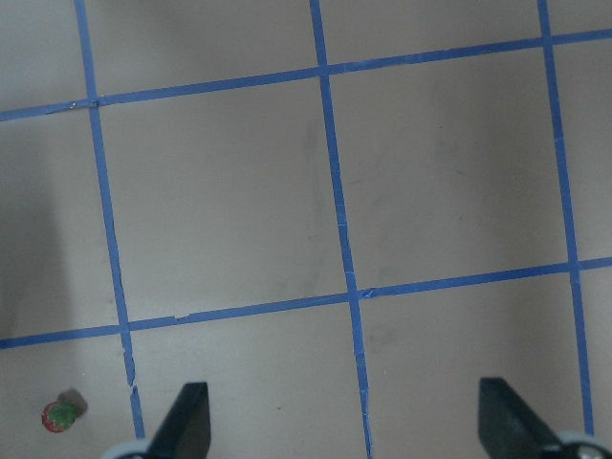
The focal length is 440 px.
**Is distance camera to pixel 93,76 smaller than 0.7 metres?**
yes

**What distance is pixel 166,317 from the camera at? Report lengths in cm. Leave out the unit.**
47.0

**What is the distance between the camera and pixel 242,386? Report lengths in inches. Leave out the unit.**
18.7

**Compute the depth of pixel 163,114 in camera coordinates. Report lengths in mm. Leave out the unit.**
461

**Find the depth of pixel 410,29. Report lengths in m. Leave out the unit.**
0.458

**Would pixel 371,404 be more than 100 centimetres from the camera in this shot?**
no

